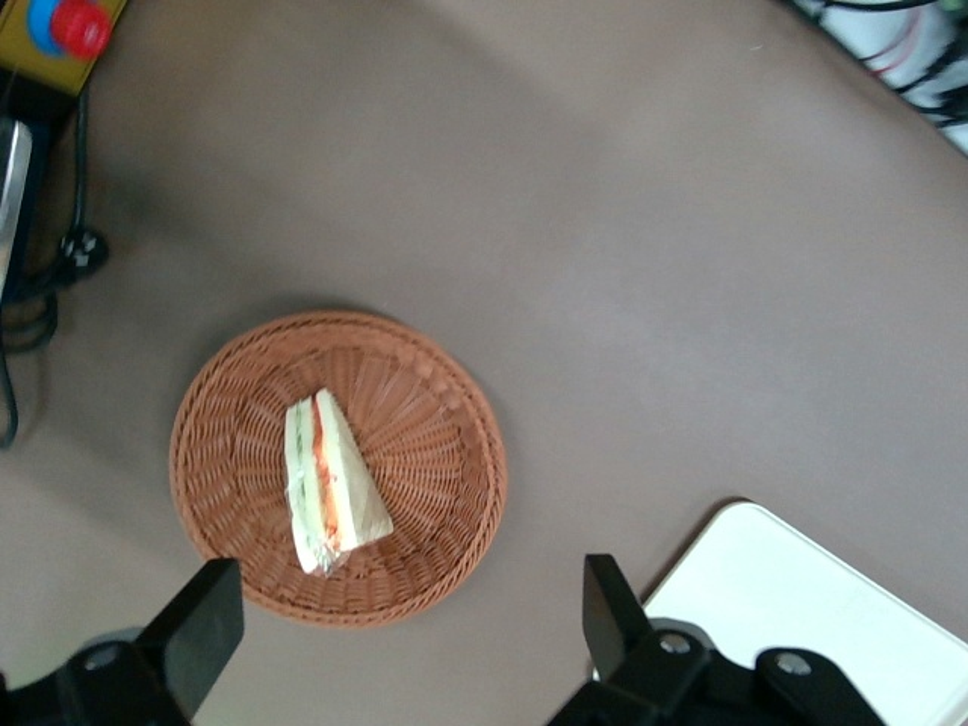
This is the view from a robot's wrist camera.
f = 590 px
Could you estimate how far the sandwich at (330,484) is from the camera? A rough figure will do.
0.47 m
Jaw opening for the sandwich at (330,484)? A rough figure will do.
0.07 m
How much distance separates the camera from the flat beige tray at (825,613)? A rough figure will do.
0.61 m
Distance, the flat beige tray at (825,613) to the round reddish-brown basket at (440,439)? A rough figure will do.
0.44 m
